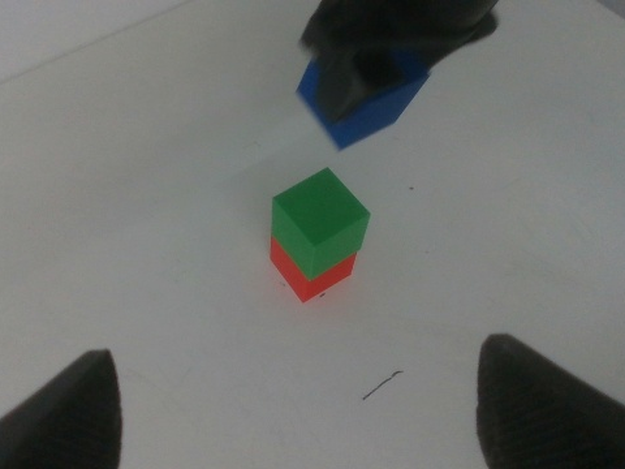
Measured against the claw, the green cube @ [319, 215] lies right.
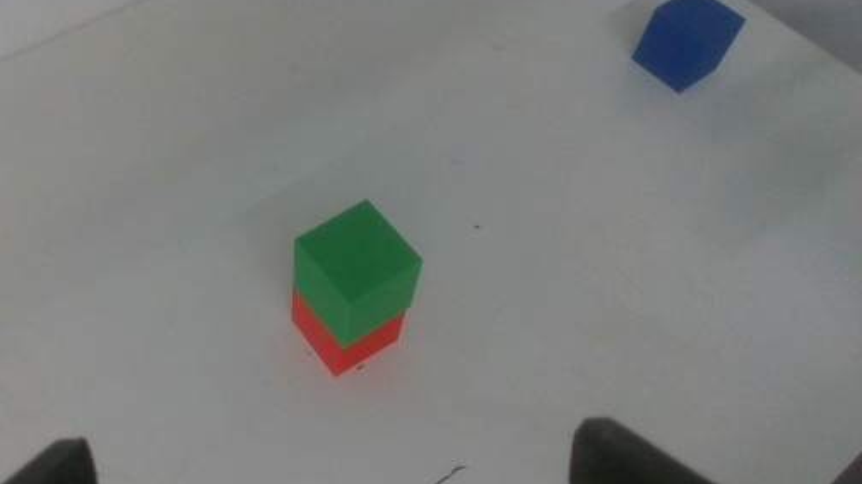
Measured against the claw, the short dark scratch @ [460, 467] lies right.
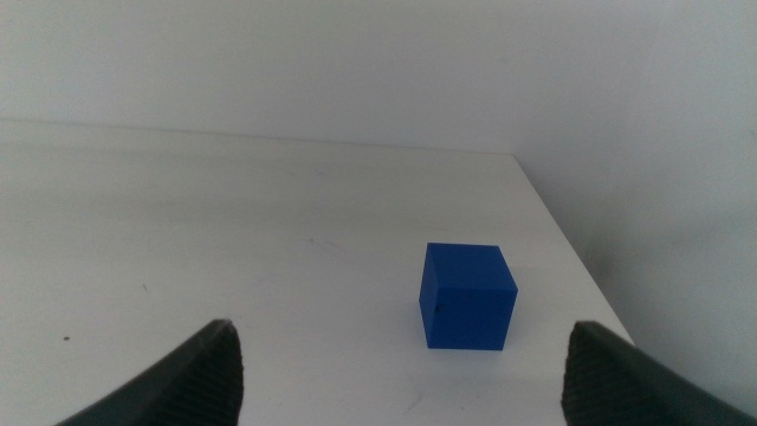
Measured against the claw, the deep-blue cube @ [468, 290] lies right.
